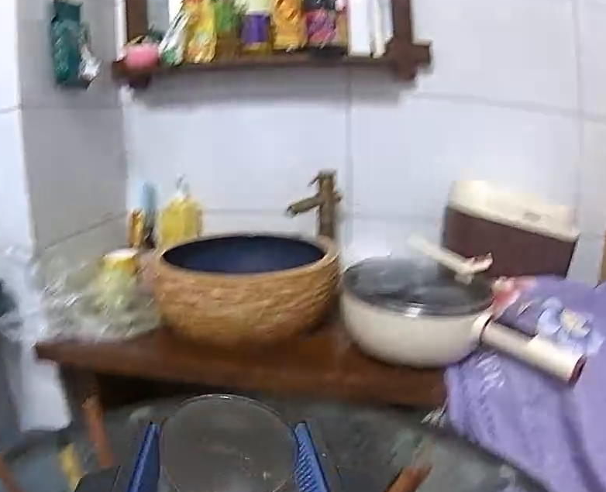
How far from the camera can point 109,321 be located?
0.893m

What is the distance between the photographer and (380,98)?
109.8 cm

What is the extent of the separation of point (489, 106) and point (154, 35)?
85.9cm

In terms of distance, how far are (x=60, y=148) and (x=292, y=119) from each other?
547 millimetres

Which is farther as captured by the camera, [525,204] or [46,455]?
[525,204]

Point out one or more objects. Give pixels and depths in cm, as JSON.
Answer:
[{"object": "metal spoon", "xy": [225, 468], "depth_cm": 11.8}]

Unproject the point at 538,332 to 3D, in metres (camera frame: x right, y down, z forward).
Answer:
(0.385, 0.125, 0.694)

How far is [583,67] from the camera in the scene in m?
0.993

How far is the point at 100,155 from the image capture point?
3.623ft

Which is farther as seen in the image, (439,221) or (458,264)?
(439,221)

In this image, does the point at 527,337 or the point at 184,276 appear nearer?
the point at 527,337

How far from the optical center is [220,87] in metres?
1.144

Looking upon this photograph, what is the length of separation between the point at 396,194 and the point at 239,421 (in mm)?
1063

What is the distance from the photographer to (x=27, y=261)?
0.863 meters

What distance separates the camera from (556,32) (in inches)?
38.79

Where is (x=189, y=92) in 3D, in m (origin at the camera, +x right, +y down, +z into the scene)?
(-0.276, -0.399, 1.156)

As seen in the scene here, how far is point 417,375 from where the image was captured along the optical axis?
0.774m

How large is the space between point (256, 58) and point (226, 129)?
21.5cm
